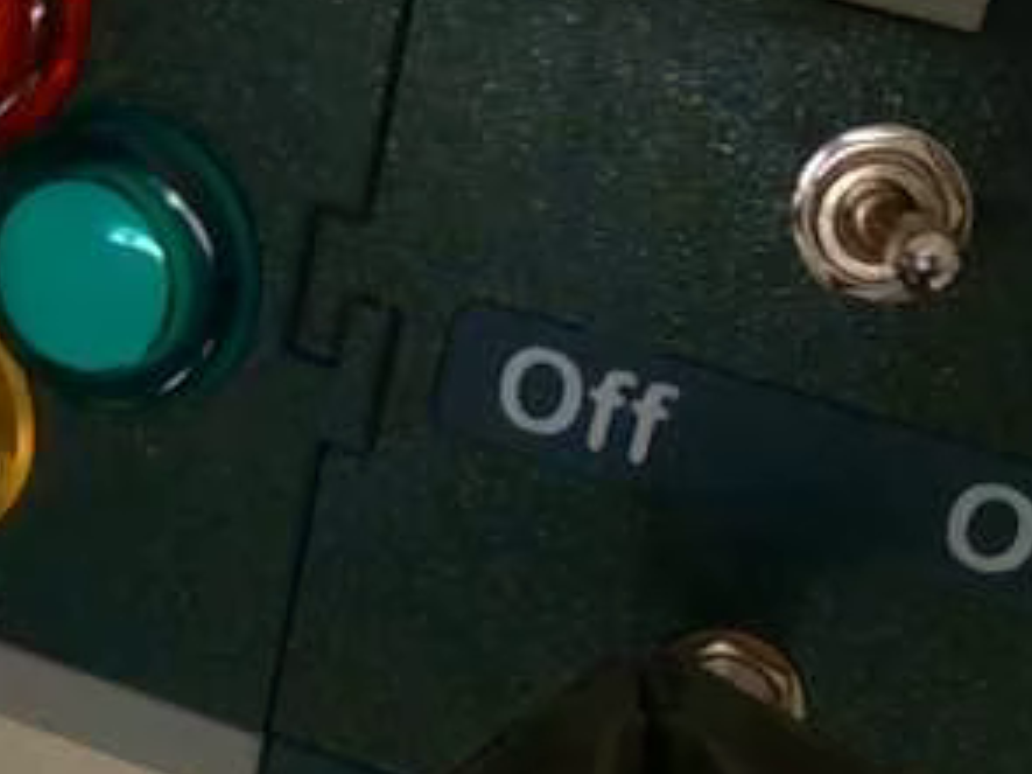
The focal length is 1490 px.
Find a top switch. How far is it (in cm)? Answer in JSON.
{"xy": [876, 218], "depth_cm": 14.2}
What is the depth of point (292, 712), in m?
0.173
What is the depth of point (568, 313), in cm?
15.3
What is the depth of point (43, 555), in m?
0.176
